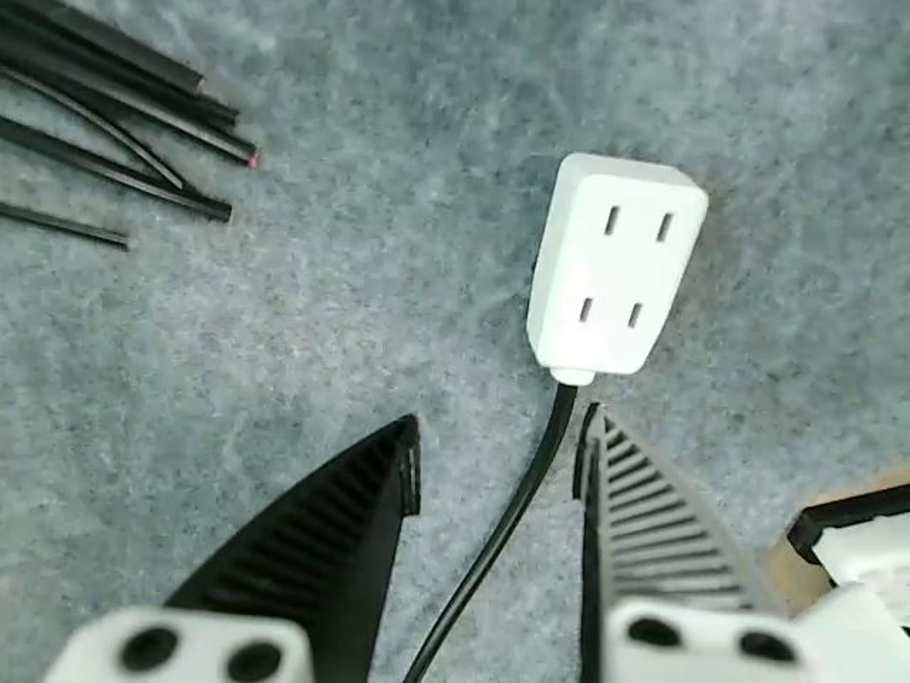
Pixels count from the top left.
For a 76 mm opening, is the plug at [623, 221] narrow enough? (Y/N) Y
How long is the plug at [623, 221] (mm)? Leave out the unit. 56
